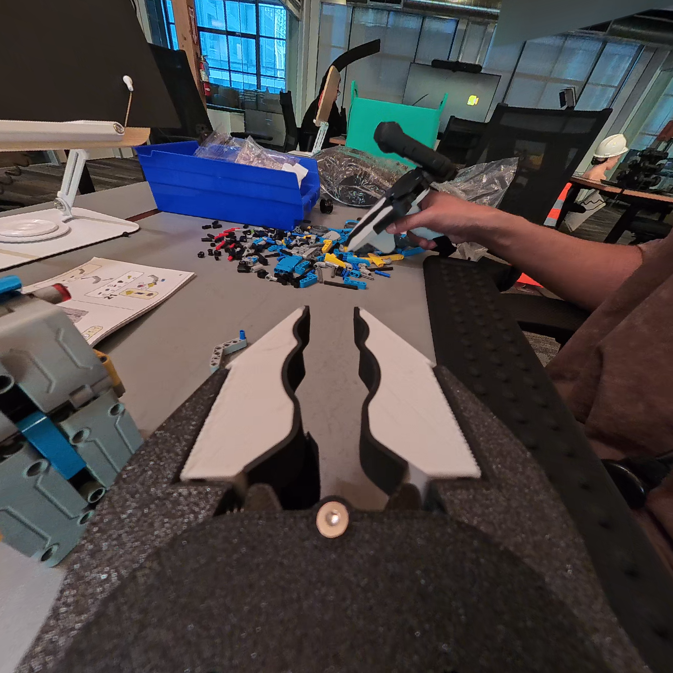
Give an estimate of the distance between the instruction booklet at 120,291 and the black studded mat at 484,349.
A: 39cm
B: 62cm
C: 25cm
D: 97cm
A
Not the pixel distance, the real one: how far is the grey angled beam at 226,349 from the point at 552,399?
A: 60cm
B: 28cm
B
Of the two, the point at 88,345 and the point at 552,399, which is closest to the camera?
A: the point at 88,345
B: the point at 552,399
A
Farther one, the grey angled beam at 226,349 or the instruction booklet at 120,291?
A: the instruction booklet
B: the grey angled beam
A
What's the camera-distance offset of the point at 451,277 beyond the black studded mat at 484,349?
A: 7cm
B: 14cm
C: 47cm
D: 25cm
B
